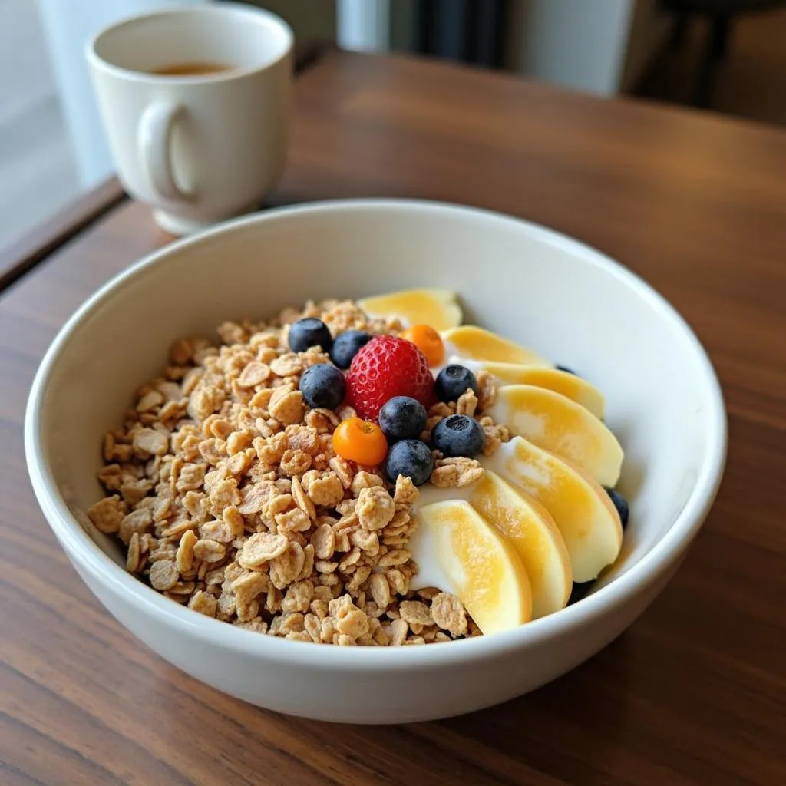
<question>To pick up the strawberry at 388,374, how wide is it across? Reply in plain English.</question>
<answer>Around 2.2 centimeters across.</answer>
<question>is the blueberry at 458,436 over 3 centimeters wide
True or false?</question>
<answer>False.</answer>
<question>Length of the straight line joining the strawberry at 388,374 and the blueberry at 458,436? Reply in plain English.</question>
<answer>approx 2.6 centimeters</answer>
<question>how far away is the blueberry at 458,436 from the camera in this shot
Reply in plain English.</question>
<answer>It's about 32.7 centimeters away.</answer>
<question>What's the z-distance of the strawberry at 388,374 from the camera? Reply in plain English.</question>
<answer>Roughly 33.7 centimeters.</answer>
